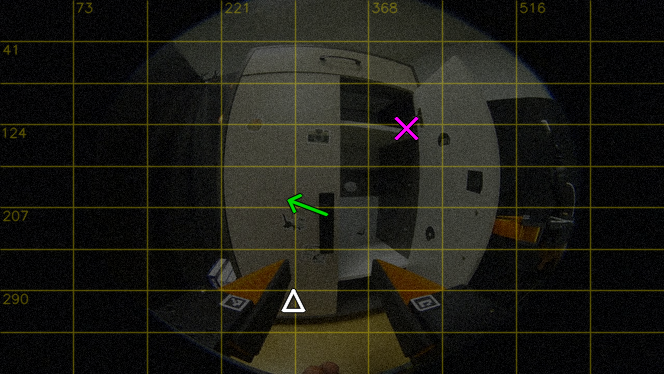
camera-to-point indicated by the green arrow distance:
0.326 m
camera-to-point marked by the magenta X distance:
0.447 m
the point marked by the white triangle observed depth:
0.357 m
